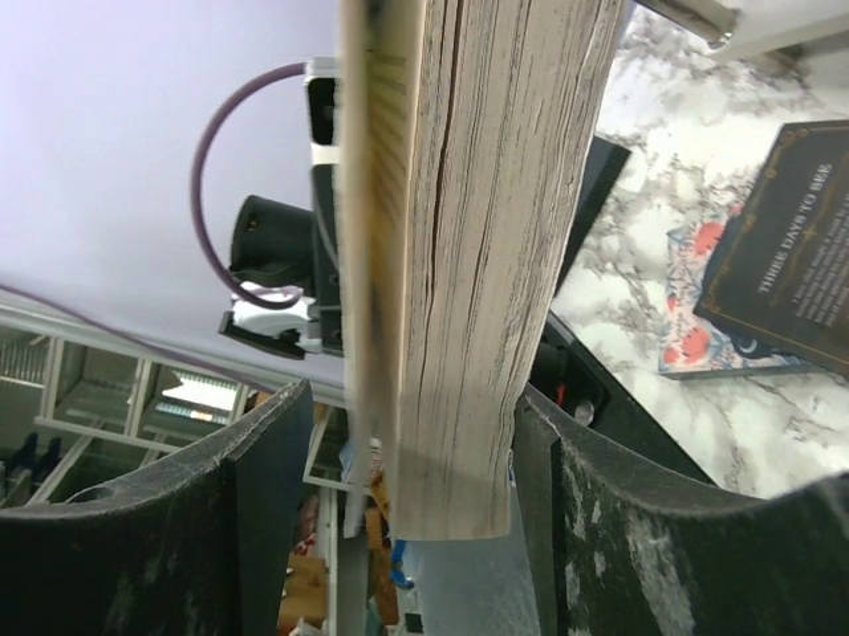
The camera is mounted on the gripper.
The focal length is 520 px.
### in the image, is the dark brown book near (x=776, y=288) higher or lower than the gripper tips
The dark brown book near (x=776, y=288) is higher in the image.

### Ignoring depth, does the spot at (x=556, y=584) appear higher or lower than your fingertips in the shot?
In the shot, the spot at (x=556, y=584) appears lower than the fingertips.

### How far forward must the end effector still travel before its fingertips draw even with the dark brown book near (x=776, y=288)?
5.8 in more.

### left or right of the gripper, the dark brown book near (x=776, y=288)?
Pretty sure it's right.

